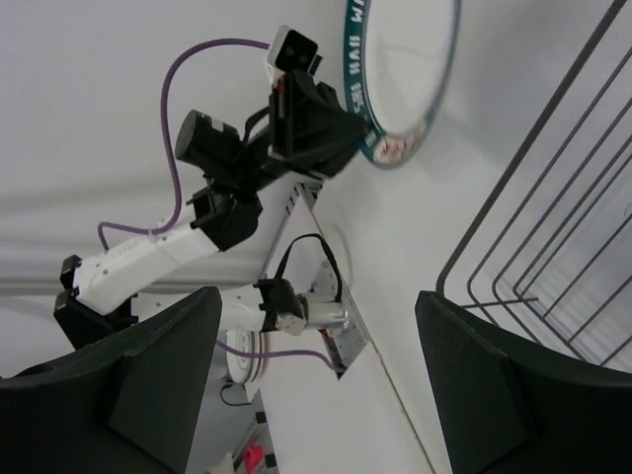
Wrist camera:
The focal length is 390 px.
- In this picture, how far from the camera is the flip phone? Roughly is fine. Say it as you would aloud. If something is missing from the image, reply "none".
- none
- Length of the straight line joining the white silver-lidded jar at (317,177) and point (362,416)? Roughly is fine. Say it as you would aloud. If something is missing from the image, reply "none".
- none
- Not the pixel distance, the real one: how far is point (239,300) from point (187,220)? Roughly is fine. Say it as you would aloud.
- nineteen centimetres
- Point to the held plate. If something is missing from the image, reply "none".
- (400,69)
